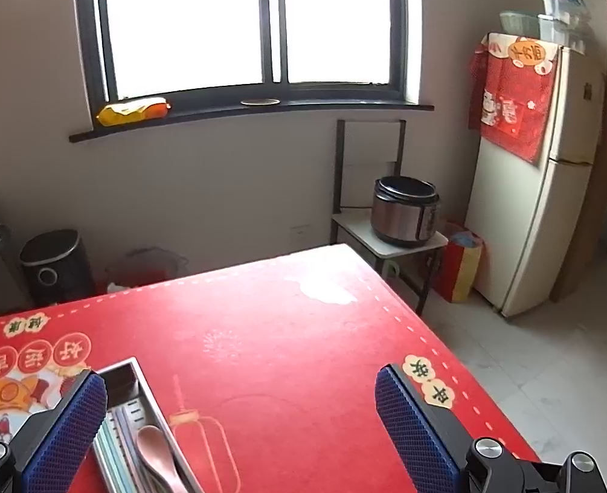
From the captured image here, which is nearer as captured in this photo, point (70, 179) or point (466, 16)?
point (70, 179)

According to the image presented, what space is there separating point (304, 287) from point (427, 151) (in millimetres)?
1361

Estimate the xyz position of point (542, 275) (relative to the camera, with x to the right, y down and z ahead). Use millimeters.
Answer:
(1280, 117, 1681)

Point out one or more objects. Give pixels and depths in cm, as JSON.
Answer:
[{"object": "pink spoon", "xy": [159, 450], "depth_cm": 36.1}, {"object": "rice cooker", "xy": [404, 211], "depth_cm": 135.6}, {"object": "red table mat", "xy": [274, 359], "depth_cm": 54.3}, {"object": "fridge", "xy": [540, 178], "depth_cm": 140.4}, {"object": "steel utensil tray", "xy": [127, 376], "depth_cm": 46.7}]

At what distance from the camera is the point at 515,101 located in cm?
142.1

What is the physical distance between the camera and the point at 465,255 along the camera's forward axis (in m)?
1.727

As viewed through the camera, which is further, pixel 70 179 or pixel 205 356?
pixel 70 179

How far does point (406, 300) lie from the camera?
178.7 centimetres

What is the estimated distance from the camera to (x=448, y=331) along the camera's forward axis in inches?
65.19

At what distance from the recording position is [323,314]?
0.639 metres

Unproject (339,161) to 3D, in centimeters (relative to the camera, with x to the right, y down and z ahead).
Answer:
(15.8, -36.2, 156.4)

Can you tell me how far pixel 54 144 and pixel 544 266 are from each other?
222.4cm

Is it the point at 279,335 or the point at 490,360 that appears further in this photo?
the point at 490,360

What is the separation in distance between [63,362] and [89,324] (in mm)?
98

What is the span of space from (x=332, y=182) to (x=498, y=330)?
1.104 meters

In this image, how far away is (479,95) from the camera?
5.270 ft

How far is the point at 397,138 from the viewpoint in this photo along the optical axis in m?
1.649

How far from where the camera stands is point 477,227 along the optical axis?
1.826 meters
